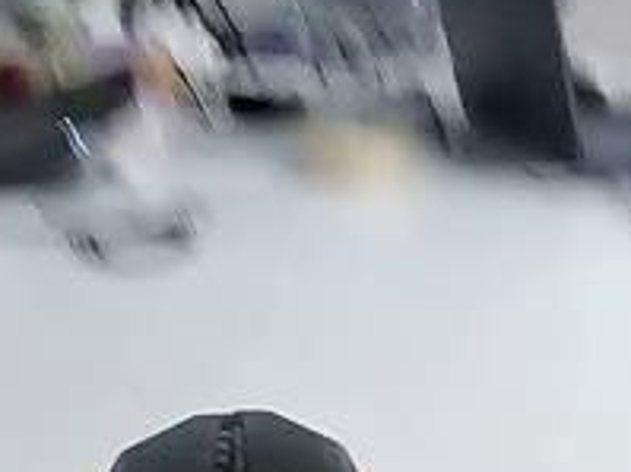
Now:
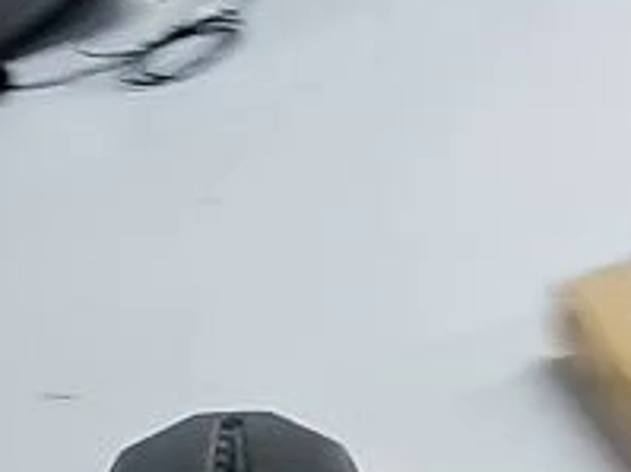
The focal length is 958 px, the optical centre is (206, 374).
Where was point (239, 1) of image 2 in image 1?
[194, 216]
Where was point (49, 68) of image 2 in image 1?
[0, 216]
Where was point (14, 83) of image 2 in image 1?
out of view
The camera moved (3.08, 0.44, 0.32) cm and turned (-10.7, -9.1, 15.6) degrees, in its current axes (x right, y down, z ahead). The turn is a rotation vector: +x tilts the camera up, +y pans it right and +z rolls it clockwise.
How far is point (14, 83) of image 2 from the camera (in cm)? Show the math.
In image 1: out of view, so can't triangulate
Depth: about 78.4 cm
